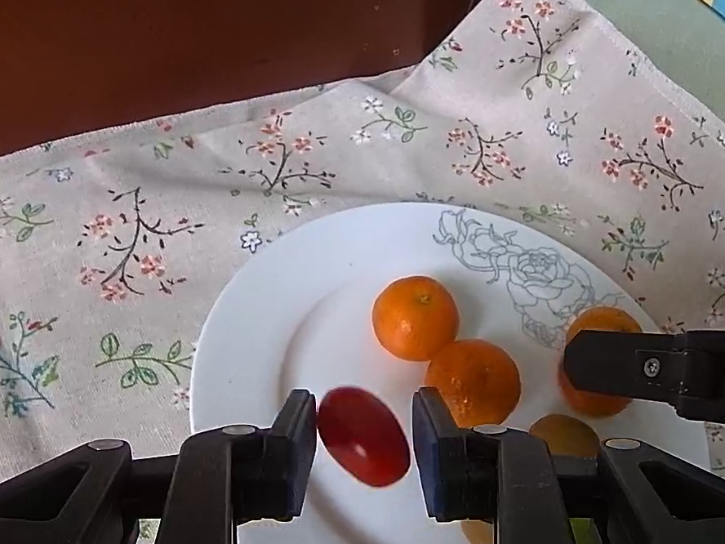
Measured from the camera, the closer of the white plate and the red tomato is the red tomato.
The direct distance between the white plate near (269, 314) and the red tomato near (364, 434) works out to 95mm.
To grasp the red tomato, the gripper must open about 18mm.
